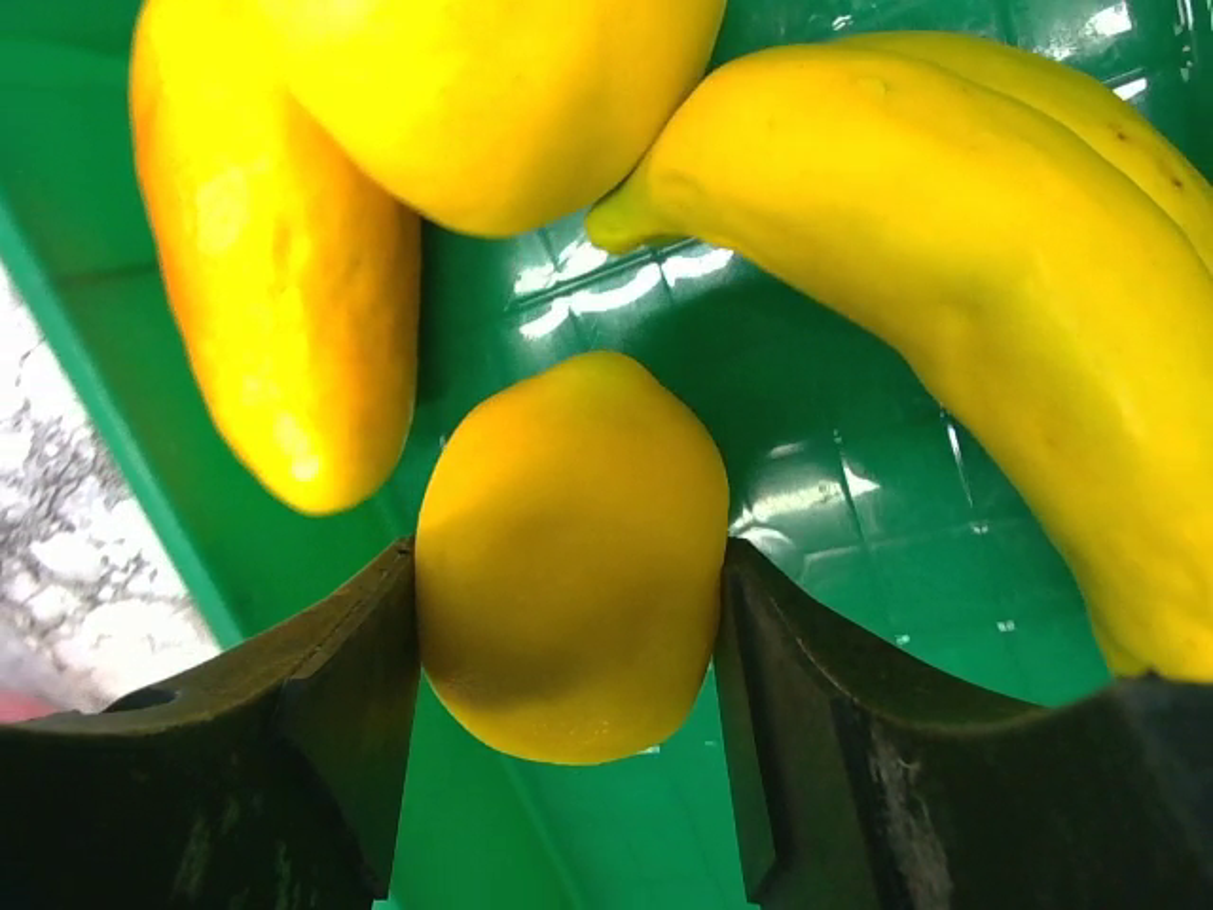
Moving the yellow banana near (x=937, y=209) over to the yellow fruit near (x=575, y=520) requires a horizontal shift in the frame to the left.
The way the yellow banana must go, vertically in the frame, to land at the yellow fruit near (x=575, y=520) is down.
